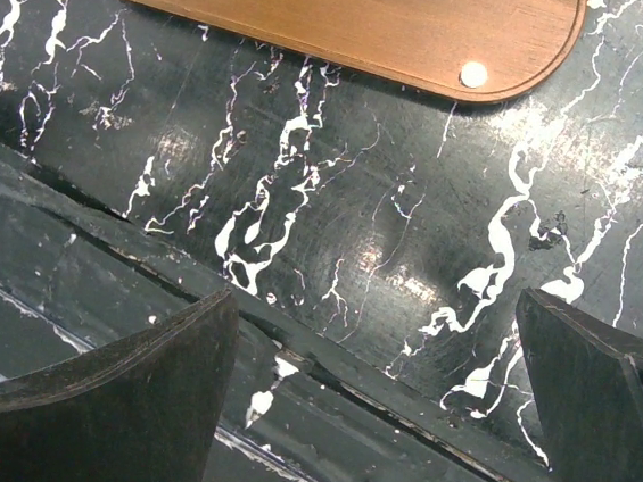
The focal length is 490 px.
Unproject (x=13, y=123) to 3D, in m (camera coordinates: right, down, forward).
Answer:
(-0.203, -0.078, 0.353)

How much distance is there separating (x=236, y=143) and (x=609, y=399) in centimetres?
26.5

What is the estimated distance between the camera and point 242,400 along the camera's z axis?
0.33m

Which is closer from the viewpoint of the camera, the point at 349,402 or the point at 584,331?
the point at 584,331

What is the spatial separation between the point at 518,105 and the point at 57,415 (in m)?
0.26

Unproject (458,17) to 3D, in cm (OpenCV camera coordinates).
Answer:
(6.9, -11.3, 24.1)

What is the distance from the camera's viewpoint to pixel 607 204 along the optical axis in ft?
0.83

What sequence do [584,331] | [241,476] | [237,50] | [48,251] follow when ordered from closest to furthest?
[584,331] < [237,50] < [241,476] < [48,251]

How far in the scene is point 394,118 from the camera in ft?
0.93

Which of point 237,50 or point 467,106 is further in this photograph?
point 237,50

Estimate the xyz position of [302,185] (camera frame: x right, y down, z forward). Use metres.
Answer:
(-0.011, -0.033, 0.302)

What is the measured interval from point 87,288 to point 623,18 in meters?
0.37

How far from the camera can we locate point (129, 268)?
0.35 m

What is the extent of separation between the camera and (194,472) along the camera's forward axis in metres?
0.12

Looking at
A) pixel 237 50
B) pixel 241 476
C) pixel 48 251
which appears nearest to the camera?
pixel 237 50

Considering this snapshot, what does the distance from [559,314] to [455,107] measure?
188mm

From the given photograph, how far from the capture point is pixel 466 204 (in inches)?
10.86

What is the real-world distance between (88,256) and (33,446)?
12.20 inches

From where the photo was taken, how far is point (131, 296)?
13.66 inches

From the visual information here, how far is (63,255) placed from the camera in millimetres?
358

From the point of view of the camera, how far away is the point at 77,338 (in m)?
0.36

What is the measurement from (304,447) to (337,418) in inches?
1.18

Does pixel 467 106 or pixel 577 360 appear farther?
pixel 467 106
